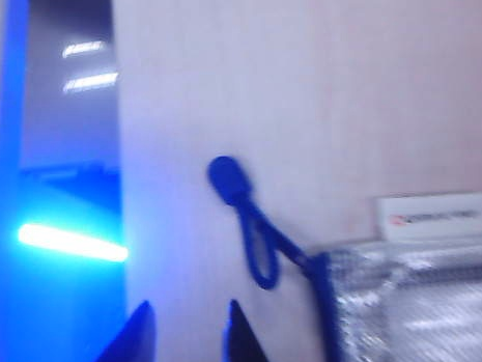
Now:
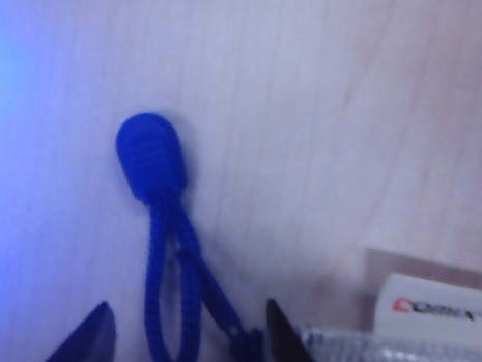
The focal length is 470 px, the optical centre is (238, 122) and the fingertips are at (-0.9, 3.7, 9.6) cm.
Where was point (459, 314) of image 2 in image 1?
[437, 217]
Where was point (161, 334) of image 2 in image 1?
[258, 269]
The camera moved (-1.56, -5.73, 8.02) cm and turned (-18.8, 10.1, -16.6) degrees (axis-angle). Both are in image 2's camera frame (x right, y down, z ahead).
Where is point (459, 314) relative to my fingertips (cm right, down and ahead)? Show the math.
Same point in image 1: (437, 217)
Lens distortion: small
With the camera's turn undone = (437, 217) rotated by (18.8, -10.1, 16.6) degrees = (331, 99)
Disparity in y = 99 - 314 = -215 px
Pixels from centre = 99 - 122 = -23 px
Depth = (focal length * move down - pixels from centre * move ahead) / disparity = (470 * (-5.73) - (-23) * 8.02) / (-215) = (-2693.1 - (-184.46)) / (-215) = -2508.64 / (-215) = 11.7 cm
Right of the camera = (x - centre x) * depth / focal length = (459 - 238) * 11.7 / 470 = 5.5 cm
Down from the camera = (y - centre y) * depth / focal length = (314 - 122) * 11.7 / 470 = 4.8 cm
Offset = (right, down, depth) - fingertips = (5.5, 4.8, 11.7) - (-0.9, 3.7, 9.6) = (6.4, 1.1, 2.1) cm
Between the fingers? no
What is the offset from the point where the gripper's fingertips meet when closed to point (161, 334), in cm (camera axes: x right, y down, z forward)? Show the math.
Same point in image 1: (258, 269)
Lens distortion: small
With the camera's turn undone = (258, 269) rotated by (18.8, -10.1, 16.6) degrees = (156, 101)
Disparity in y = 101 - 334 = -233 px
Pixels from centre = 101 - 122 = -21 px
Depth = (focal length * move down - pixels from centre * move ahead) / disparity = (470 * (-5.73) - (-21) * 8.02) / (-233) = (-2693.1 - (-168.42)) / (-233) = -2524.68 / (-233) = 10.8 cm
Right of the camera = (x - centre x) * depth / focal length = (161 - 238) * 10.8 / 470 = -1.8 cm
Down from the camera = (y - centre y) * depth / focal length = (334 - 122) * 10.8 / 470 = 4.9 cm
Offset = (right, down, depth) - fingertips = (-1.8, 4.9, 10.8) - (-0.9, 3.7, 9.6) = (-0.9, 1.2, 1.2) cm
Between the fingers? maybe
